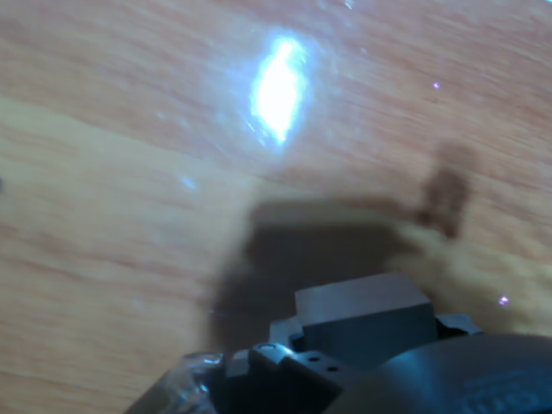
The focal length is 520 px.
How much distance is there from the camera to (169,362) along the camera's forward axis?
368mm

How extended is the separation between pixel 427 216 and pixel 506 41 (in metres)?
0.12

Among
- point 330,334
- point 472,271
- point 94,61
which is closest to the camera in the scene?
point 330,334

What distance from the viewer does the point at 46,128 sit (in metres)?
0.35

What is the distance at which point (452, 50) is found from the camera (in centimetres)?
34.4

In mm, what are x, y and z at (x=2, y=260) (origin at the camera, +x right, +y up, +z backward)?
(-186, -37, -357)

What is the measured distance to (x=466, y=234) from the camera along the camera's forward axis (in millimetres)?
360

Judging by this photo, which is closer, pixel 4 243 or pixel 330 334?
pixel 330 334

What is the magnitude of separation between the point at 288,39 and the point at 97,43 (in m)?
0.12

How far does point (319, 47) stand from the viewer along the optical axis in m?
0.34

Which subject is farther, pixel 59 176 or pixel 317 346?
pixel 59 176

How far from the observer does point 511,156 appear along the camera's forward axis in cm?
35.4

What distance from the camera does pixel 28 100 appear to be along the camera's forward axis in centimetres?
34.4

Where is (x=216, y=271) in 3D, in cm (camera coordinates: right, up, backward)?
(-4.1, -4.5, -36.1)

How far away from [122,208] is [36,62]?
10.9 centimetres

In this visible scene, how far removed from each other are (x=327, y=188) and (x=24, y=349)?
0.24 meters

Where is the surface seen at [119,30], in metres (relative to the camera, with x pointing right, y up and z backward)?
(-0.102, 0.114, -0.339)

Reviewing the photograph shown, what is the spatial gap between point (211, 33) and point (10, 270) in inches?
8.27

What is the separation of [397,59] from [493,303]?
0.18 meters

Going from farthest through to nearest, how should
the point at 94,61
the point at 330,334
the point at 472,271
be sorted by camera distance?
the point at 472,271
the point at 94,61
the point at 330,334

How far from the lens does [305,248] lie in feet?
1.18

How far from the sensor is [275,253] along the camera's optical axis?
360mm

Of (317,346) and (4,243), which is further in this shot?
(4,243)
